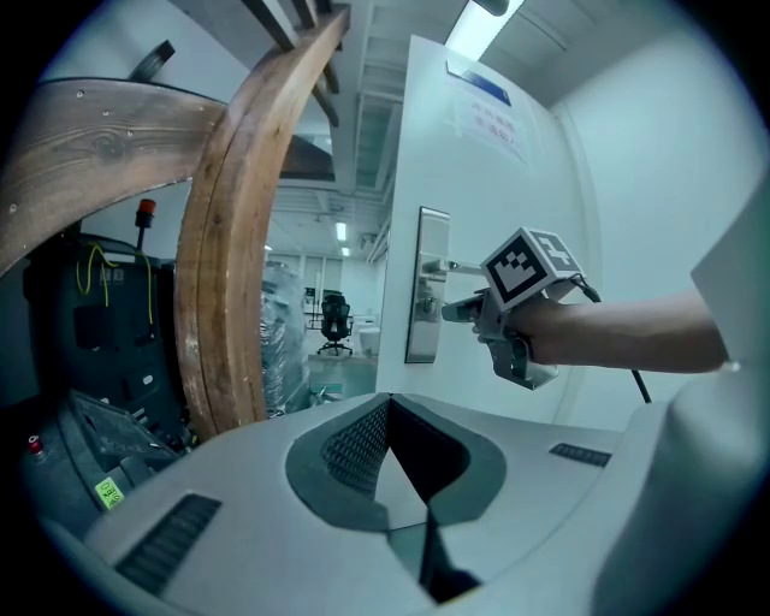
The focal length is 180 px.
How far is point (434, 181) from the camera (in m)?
0.347
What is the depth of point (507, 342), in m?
0.188
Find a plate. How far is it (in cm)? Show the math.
Position in the image: (430, 283)
Opposite edges: (422, 363), (437, 210)
Apparent size = √((437 − 422)² + (363 − 210)²) = 154 px
Real size ≈ 32.5 cm
Distance = focal length × real size / apparent size = 180 × 32.5 / 154 = 38.0 cm
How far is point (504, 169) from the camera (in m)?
0.387
